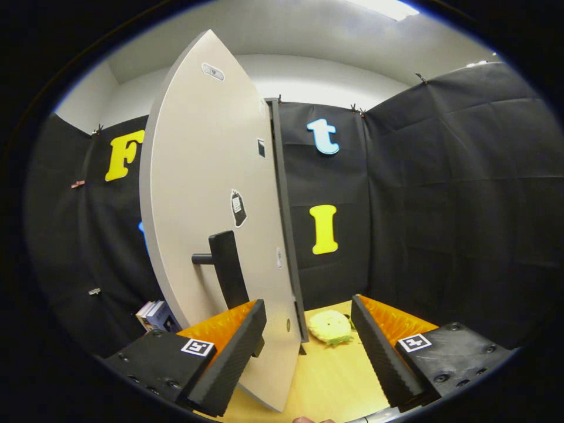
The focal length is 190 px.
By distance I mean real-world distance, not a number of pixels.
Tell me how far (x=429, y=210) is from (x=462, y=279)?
0.389 m

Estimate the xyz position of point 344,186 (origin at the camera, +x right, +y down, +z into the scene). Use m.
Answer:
(0.326, -0.153, 0.967)

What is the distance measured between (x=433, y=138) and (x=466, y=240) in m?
0.517

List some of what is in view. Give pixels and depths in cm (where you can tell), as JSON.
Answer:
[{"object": "wooden tabletop", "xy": [331, 376]}, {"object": "shoe cabinet door", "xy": [207, 177]}, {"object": "black handle", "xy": [226, 268]}, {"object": "yellow-green shoe", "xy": [331, 327], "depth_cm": 54.2}]

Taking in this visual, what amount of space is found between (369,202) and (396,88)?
50.25 inches

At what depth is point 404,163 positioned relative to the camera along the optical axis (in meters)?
0.774

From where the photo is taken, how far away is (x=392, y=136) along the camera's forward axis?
81.2cm

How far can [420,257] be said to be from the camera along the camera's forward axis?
710 millimetres

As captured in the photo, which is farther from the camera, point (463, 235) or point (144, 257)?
point (144, 257)

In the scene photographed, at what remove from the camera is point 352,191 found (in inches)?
38.37

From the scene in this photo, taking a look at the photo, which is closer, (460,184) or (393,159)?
(460,184)

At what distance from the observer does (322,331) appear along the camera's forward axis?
0.540 m

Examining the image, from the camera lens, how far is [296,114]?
929 millimetres

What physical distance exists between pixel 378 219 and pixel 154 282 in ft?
3.988

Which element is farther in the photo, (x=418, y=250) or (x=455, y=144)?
(x=418, y=250)

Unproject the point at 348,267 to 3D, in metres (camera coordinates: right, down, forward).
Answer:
(0.362, 0.351, 0.974)

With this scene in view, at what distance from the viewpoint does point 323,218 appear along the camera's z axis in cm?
95.7

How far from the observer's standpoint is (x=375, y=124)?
904mm
